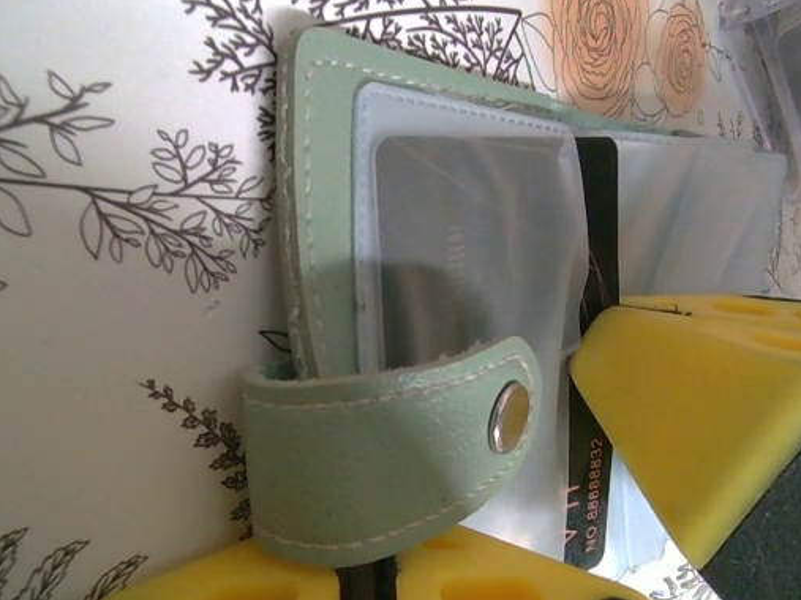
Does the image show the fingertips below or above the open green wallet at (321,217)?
The fingertips appear below the open green wallet at (321,217) in the image.
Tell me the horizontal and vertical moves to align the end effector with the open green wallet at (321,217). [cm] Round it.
In its own frame, the gripper should go toward the open green wallet at (321,217) by 1 centimeter left and 5 centimeters up.
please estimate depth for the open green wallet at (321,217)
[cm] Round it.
The distance from the camera to the open green wallet at (321,217) is 8 centimeters.
